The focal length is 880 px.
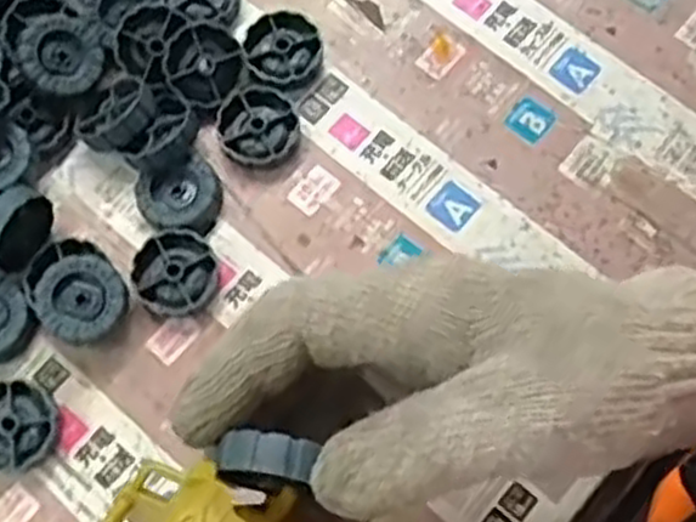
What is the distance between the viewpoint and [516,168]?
42.3cm

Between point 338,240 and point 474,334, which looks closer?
point 474,334

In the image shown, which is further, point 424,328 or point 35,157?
point 35,157

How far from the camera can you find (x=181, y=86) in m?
0.418

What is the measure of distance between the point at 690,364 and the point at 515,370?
6.0 cm

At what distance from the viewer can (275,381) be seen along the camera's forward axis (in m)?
0.271

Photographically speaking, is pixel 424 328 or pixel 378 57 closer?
pixel 424 328

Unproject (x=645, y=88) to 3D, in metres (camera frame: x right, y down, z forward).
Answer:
(0.146, -0.085, 0.434)

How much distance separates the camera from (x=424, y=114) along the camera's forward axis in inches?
17.05

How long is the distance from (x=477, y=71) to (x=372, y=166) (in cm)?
7.3

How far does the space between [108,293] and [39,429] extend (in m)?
0.065

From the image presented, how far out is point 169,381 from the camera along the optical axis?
395mm

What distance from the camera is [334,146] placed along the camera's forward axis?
426 millimetres

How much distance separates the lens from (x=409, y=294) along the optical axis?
0.267 m

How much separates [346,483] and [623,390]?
0.275 feet

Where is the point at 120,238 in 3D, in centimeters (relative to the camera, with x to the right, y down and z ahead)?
(-10.7, -1.1, 41.2)

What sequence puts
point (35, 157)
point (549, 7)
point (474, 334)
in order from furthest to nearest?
1. point (549, 7)
2. point (35, 157)
3. point (474, 334)

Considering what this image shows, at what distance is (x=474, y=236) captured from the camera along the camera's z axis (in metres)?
0.413

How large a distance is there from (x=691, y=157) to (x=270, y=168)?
0.201 metres

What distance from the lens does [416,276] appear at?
27.1cm

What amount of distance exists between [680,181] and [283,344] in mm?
243

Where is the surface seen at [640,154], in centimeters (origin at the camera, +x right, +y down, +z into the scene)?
(14.0, -5.1, 42.5)

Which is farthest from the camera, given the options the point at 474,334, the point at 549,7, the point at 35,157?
the point at 549,7
